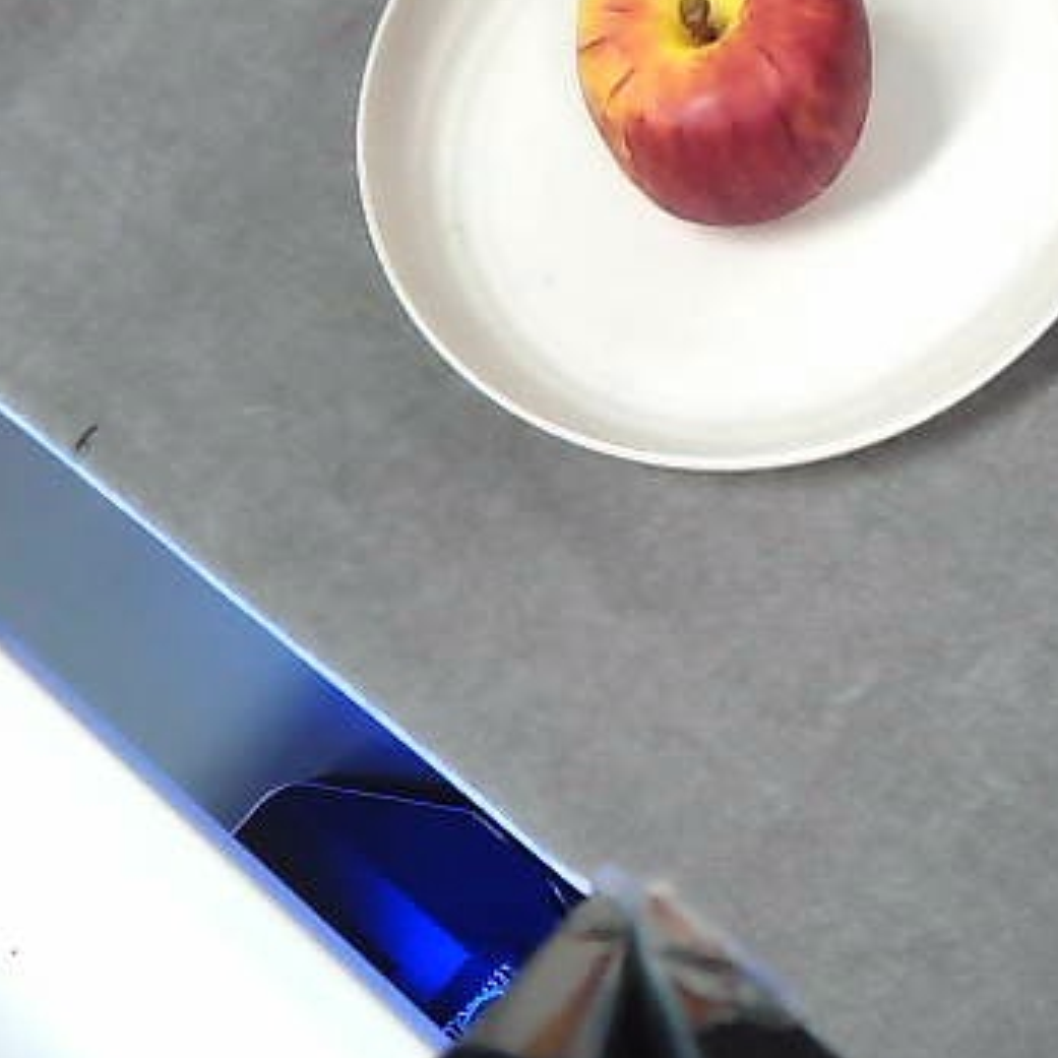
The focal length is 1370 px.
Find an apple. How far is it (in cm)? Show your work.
Pixel: (724, 65)
Opposite edges: (577, 77), (870, 77)
Apparent size = 870 - 577 = 293 px
Physical size ~ 6.8 cm
Depth = focal length * physical size / apparent size = 1370 * 6.8 / 293 = 31.8 cm
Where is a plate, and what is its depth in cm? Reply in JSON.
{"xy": [553, 266], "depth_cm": 36.9}
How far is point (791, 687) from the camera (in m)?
0.339
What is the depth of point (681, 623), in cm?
34.7
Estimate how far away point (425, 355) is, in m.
0.376
